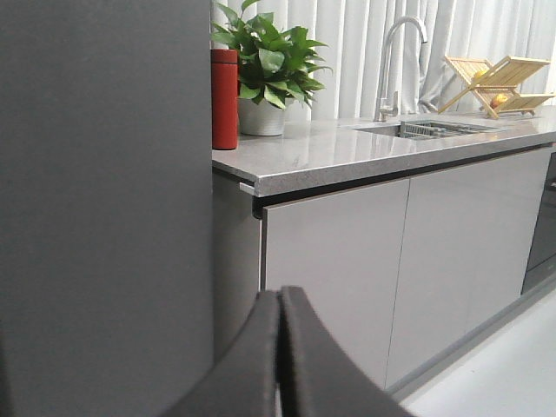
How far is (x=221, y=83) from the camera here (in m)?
0.974

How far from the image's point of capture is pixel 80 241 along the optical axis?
0.640 metres

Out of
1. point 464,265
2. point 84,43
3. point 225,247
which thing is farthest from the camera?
point 464,265

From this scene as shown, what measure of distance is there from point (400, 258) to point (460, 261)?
1.395ft

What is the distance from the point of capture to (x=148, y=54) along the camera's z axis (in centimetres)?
64.9

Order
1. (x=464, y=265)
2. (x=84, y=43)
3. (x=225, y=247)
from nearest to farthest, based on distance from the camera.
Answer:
(x=84, y=43), (x=225, y=247), (x=464, y=265)

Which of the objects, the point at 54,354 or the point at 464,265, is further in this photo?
the point at 464,265

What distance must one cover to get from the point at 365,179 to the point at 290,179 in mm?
270

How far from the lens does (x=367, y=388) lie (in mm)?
71

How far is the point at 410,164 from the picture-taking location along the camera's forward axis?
44.25 inches

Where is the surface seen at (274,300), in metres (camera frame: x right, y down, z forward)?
(0.000, 0.025, 0.105)

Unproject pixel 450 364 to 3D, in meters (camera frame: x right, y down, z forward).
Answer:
(0.713, 0.675, 1.756)

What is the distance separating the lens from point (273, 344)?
0.278 ft

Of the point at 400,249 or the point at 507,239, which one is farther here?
the point at 507,239

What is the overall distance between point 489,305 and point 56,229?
183.0 centimetres

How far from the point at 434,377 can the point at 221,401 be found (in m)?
1.856

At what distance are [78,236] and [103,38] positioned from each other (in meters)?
0.286

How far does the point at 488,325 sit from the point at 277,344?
2.271 meters

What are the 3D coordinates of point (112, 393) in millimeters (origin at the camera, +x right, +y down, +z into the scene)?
(-276, 330, 732)

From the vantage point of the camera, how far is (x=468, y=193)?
1457 millimetres

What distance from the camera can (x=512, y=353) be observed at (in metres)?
1.861

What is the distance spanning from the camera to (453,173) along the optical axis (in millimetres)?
1350
